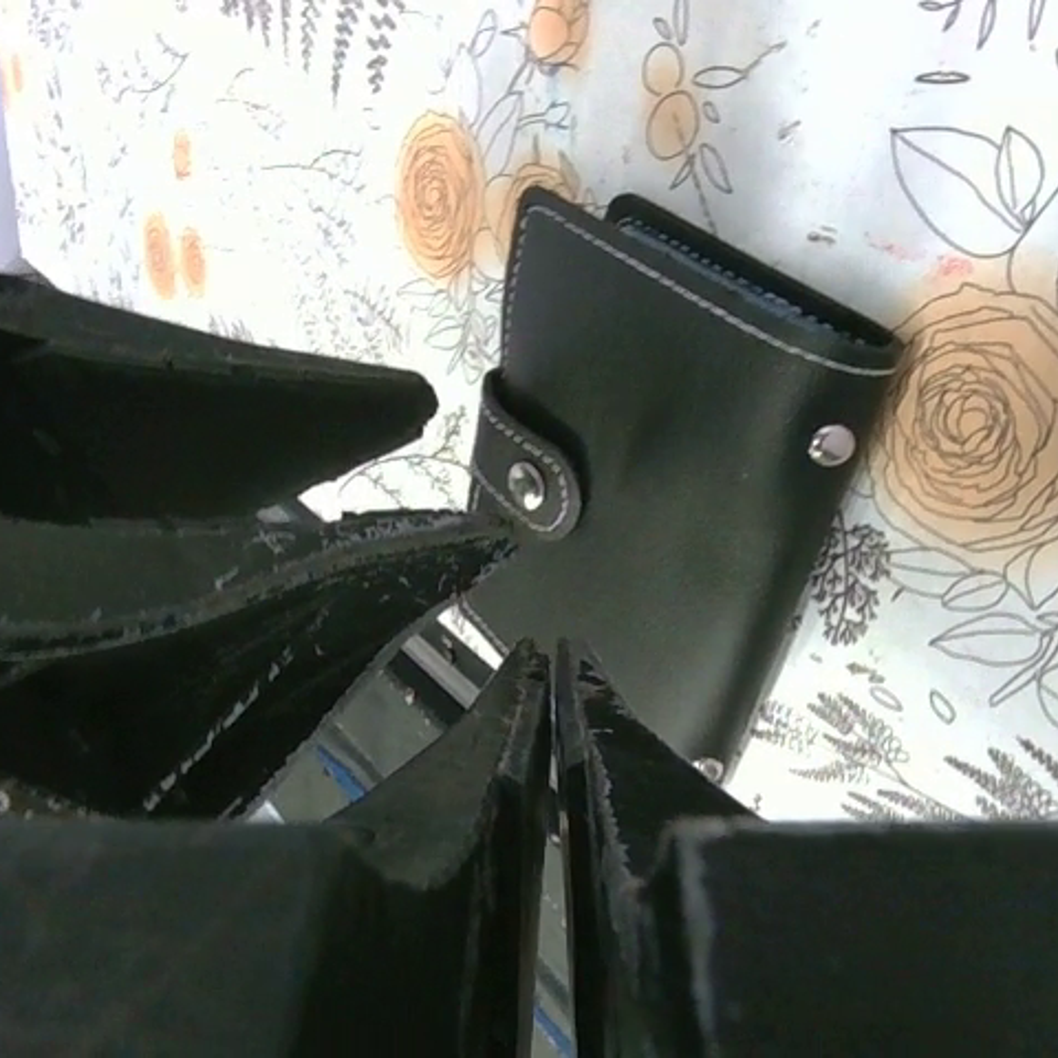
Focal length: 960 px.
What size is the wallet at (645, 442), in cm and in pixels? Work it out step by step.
Real size: about 8.5 cm
Opposite edges: (566, 636), (726, 244)
Size in the image = sqrt((726 - 566)^2 + (636 - 244)^2) = 423 px
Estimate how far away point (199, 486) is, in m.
0.176
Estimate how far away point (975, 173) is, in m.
0.132
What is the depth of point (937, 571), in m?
0.149
